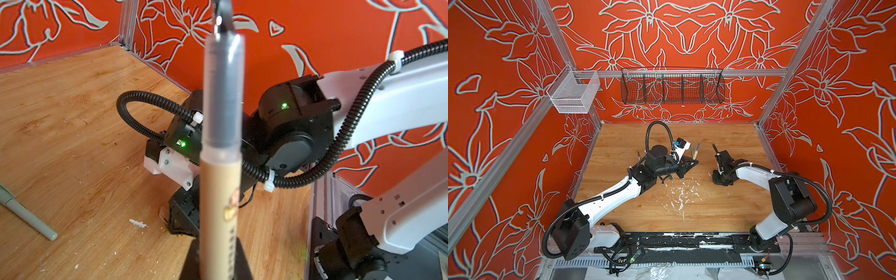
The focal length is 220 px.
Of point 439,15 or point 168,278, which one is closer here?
point 168,278

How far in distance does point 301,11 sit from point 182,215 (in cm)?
51.2

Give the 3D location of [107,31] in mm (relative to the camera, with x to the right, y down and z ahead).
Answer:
(-372, -324, 651)

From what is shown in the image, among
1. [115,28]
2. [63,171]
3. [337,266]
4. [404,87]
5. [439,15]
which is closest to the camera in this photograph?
[404,87]

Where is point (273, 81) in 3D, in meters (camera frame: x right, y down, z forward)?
(0.142, -0.160, 0.630)

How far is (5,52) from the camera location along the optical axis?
434 millimetres

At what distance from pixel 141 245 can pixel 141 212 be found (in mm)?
48

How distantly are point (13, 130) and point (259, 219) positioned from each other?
0.480m

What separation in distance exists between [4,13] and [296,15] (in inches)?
25.02

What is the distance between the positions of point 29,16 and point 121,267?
0.523 metres

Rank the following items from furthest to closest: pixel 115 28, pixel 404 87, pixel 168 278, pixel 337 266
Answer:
pixel 115 28 → pixel 337 266 → pixel 168 278 → pixel 404 87

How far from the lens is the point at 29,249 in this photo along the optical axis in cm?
27.3

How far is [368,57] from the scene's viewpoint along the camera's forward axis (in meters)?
0.523

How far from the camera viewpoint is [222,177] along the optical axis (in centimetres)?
6.0

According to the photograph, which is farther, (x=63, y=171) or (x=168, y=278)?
(x=63, y=171)

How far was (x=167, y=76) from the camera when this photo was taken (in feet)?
2.246

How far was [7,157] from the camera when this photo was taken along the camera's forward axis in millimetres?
326

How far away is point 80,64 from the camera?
21.09 inches

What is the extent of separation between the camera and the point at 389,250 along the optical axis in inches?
13.33

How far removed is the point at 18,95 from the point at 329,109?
0.545 m

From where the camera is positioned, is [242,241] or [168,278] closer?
[168,278]

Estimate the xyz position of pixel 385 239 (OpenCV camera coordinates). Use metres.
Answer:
(0.227, 0.131, 0.331)

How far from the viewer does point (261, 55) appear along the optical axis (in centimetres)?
60.6
